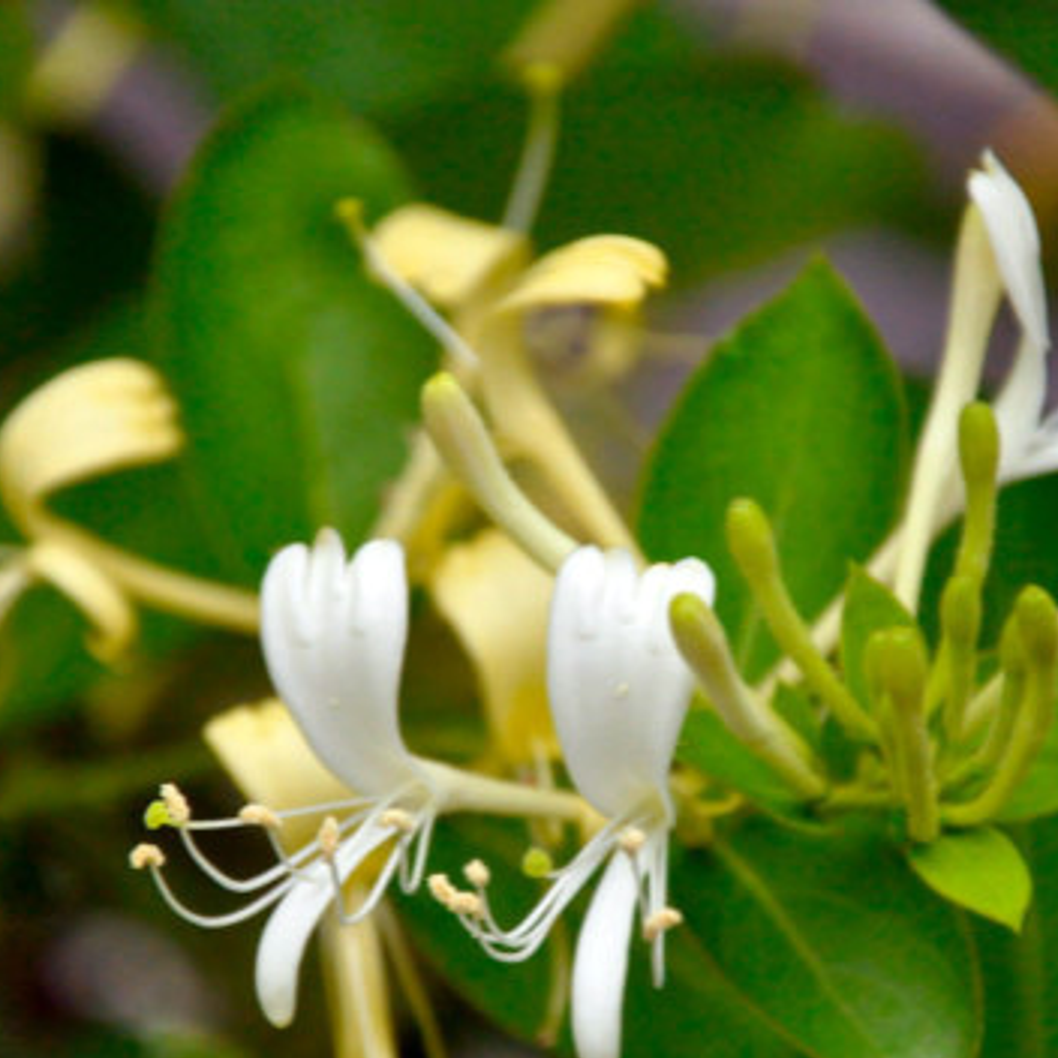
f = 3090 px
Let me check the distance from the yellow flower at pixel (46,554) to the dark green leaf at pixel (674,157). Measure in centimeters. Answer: I get 9.3 cm.
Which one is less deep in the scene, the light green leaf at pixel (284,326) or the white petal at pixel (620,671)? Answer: The white petal is nearer.
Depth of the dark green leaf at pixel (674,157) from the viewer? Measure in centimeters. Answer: It's 28.5 cm away.
